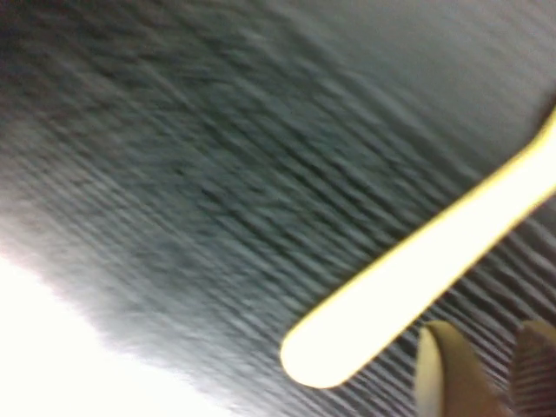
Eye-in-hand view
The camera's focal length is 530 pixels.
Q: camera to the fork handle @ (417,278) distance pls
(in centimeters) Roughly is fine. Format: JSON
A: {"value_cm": 17}
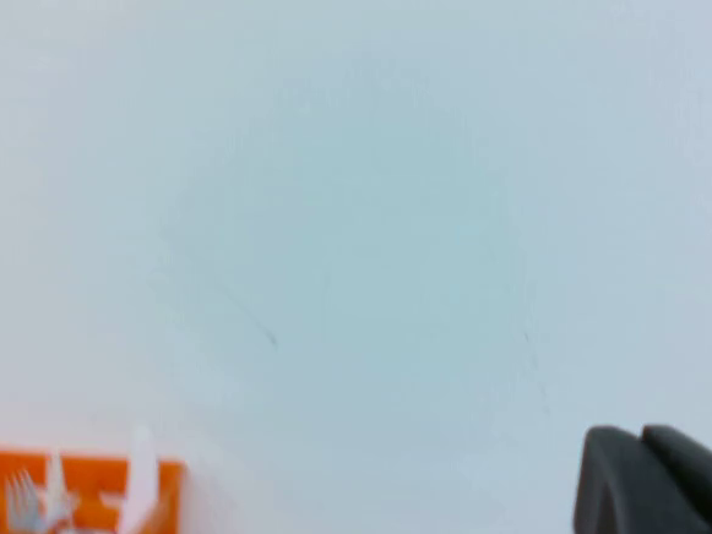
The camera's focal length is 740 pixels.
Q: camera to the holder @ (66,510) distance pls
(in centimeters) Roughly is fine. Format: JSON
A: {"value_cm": 51}
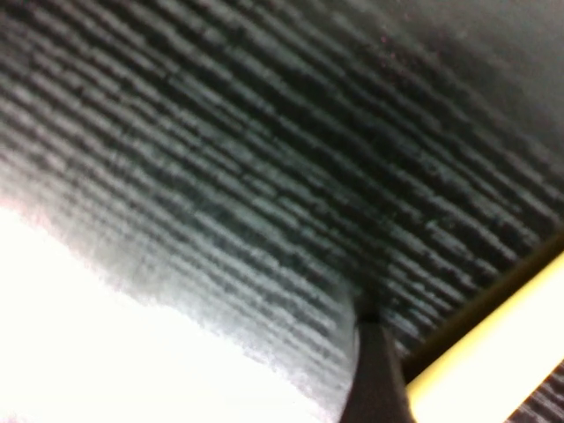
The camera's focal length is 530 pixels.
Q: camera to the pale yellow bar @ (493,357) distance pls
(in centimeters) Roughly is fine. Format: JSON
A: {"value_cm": 11}
